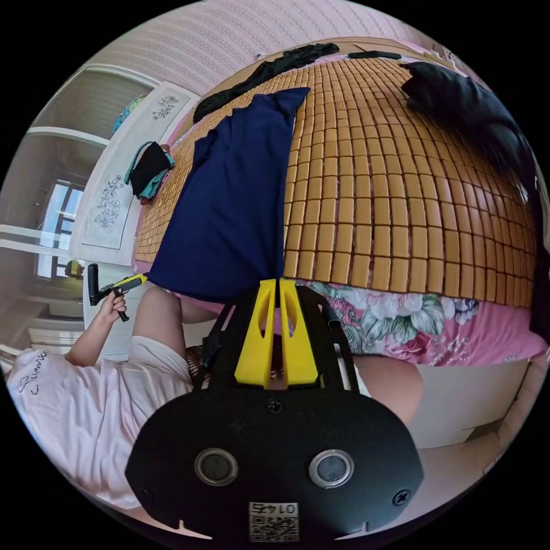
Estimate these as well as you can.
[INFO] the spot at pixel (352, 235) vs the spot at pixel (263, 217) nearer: the spot at pixel (352, 235)
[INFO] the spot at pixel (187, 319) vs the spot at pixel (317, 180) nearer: the spot at pixel (317, 180)
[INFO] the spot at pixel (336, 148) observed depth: 7 in
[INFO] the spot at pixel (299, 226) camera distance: 8 in
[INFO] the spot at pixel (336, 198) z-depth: 7 in
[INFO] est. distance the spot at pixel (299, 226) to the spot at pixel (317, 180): 3 in
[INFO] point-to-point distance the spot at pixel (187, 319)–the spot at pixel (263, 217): 20 in
